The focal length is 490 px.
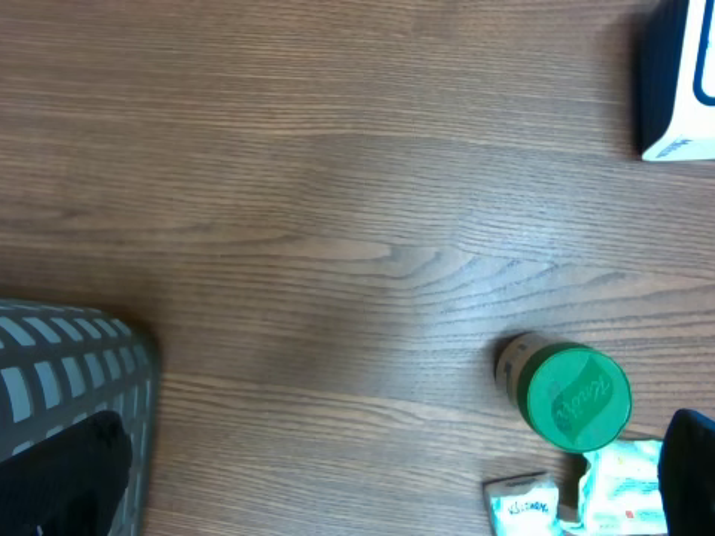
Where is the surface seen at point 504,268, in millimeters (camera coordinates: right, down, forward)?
(116, 1, 382)

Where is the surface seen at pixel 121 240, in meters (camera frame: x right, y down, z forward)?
(-0.194, -0.023, 0.399)

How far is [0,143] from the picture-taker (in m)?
0.41

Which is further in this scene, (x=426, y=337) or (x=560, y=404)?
(x=426, y=337)

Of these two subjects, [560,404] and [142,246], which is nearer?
[560,404]

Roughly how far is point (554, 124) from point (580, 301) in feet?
0.47

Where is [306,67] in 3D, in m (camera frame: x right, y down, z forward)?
(-0.042, -0.163, 0.394)

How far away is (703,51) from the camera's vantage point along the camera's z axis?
1.000 ft

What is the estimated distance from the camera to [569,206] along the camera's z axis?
38.0cm

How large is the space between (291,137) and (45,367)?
9.60 inches

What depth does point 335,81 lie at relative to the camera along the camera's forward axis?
1.288 feet

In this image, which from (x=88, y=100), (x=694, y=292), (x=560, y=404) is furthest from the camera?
(x=88, y=100)

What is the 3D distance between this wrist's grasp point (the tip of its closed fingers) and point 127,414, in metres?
0.27

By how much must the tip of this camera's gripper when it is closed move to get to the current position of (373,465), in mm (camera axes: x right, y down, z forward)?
(12, 123, 289)

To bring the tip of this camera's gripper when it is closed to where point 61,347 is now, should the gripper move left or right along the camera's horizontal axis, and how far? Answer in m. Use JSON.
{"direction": "left", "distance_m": 0.152}

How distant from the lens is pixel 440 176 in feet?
1.27

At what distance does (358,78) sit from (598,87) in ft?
0.63

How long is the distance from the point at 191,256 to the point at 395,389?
0.20 m

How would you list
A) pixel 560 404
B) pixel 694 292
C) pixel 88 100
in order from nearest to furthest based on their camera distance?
pixel 560 404
pixel 694 292
pixel 88 100

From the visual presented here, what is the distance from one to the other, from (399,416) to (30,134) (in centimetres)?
38.4

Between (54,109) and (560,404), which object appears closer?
(560,404)

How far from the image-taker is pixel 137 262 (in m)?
0.40

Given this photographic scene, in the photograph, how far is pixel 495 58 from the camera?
38.6cm

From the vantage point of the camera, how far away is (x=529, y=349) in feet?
1.10

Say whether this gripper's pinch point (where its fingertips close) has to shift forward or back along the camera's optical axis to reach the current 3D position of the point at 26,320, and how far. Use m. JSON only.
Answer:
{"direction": "forward", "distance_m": 0.146}

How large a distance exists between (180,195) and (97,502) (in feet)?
1.13

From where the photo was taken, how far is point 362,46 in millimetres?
392
